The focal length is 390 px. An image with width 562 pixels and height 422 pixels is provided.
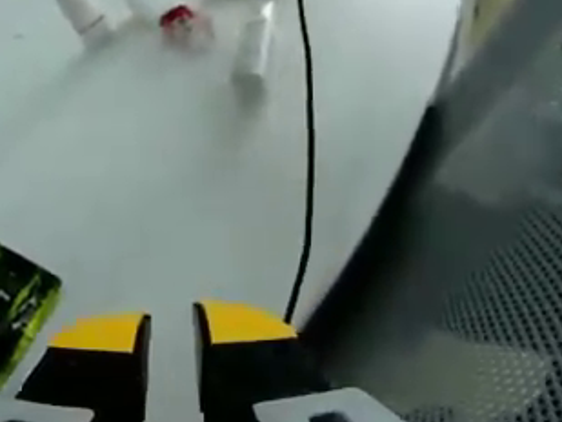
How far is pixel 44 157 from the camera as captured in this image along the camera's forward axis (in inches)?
12.52

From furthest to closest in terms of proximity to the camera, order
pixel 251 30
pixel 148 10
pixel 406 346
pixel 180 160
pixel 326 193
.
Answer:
pixel 148 10 → pixel 251 30 → pixel 180 160 → pixel 326 193 → pixel 406 346

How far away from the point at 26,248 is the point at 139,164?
12.2 centimetres

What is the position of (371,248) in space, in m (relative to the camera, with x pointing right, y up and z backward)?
(0.062, -0.026, -0.255)

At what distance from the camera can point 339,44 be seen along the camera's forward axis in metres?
0.348

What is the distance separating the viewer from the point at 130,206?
0.282m

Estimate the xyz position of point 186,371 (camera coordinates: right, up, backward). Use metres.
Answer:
(-0.051, -0.101, -0.219)

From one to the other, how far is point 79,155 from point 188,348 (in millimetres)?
207

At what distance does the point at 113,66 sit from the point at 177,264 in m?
0.258

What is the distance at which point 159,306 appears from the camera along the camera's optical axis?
241mm

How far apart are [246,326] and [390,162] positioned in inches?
8.07

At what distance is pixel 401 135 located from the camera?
0.289 metres

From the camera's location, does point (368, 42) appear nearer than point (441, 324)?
No

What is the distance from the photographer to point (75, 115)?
34.2 centimetres

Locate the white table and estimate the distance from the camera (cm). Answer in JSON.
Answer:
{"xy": [113, 168], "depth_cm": 30.2}

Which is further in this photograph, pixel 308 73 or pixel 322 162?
pixel 308 73

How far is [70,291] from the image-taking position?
0.248m

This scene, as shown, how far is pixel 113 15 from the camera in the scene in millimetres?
440
